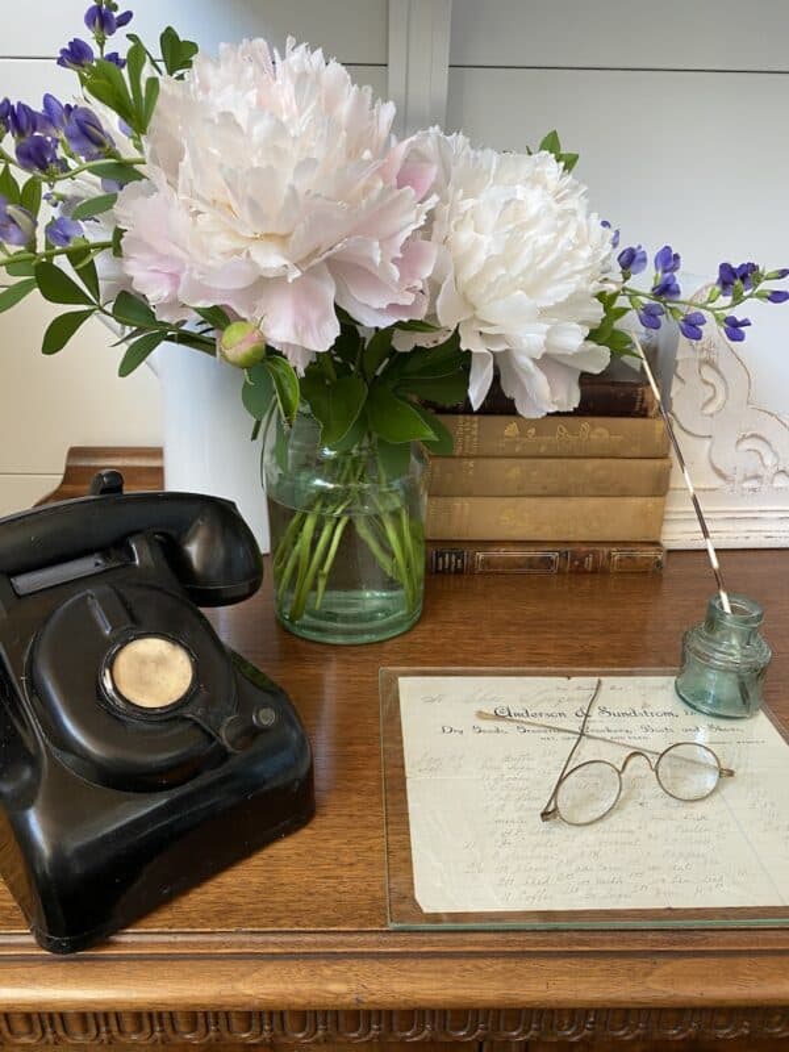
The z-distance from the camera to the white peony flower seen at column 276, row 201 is 811 millimeters.
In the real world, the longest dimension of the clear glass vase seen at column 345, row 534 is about 172 millimeters.
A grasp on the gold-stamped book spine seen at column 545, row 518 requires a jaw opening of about 33 millimeters.
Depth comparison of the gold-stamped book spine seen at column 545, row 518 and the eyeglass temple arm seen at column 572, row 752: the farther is the gold-stamped book spine.
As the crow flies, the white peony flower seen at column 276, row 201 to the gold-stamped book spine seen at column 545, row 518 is 430 millimeters.
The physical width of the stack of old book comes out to 193 millimeters.
